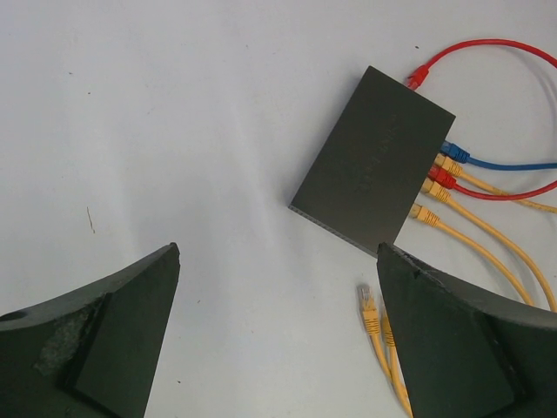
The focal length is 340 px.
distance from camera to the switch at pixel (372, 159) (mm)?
About 315 mm.
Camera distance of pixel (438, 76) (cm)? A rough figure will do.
That's 36 cm.
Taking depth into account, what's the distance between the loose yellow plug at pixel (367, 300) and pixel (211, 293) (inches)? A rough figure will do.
About 6 in apart.
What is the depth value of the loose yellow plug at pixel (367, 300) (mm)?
It's roughly 315 mm from the lens.
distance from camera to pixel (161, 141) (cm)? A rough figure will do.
Maybe 32 cm.
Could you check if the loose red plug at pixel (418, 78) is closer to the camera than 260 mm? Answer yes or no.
No.
